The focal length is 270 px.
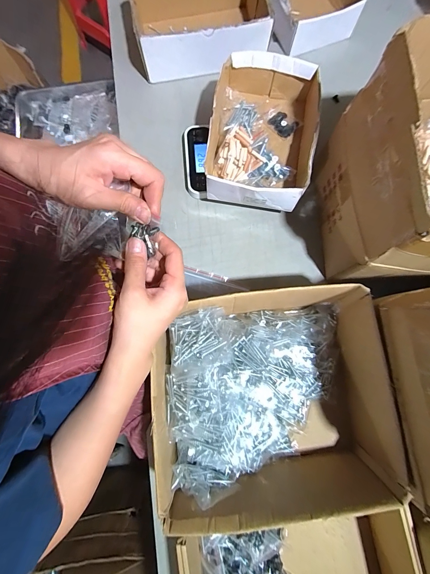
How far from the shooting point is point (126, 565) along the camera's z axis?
0.701 metres

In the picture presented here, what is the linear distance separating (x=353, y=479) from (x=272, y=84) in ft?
2.164

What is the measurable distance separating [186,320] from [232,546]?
34.1cm

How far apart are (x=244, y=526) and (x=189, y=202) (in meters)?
0.496

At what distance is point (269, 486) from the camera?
0.371m

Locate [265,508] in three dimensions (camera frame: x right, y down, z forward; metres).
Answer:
(0.063, 0.277, 0.335)

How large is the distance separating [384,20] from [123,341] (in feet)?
2.851

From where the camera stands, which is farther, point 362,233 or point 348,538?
point 348,538

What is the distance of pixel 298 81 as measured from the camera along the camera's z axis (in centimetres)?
48.3

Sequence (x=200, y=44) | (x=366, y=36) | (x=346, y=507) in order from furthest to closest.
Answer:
(x=366, y=36) > (x=200, y=44) > (x=346, y=507)

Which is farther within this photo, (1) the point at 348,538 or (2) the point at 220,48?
(2) the point at 220,48

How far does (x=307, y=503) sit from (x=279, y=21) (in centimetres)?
84.4

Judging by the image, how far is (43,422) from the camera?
0.272 m

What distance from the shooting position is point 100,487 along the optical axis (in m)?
0.994

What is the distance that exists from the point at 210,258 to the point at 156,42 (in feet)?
1.327

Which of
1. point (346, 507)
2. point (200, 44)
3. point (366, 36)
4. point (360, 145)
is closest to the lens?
point (346, 507)

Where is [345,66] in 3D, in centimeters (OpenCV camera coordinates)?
(28.3, -47.9, 58.0)

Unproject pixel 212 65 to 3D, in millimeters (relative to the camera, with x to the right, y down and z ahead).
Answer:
(-5, -456, 549)

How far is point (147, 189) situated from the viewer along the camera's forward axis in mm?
266

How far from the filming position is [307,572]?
40.6 cm

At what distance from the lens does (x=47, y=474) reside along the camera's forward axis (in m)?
0.267

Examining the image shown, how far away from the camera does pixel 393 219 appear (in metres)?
0.316

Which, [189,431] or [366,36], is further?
[366,36]
